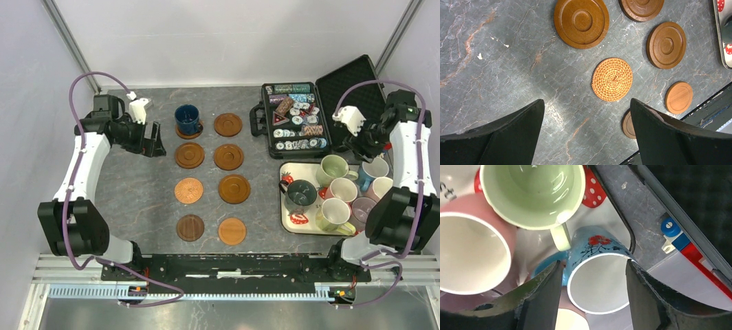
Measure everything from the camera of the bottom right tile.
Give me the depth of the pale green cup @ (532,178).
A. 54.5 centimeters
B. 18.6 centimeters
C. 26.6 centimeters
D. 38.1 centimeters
C
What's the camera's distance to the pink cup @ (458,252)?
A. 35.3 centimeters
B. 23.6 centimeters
B
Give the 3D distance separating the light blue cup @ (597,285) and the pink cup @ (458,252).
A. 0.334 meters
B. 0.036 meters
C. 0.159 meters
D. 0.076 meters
C
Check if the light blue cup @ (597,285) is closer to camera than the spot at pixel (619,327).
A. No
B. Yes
B
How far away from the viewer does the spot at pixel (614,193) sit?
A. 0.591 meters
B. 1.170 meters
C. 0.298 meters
C
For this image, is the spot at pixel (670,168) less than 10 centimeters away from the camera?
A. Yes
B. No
B
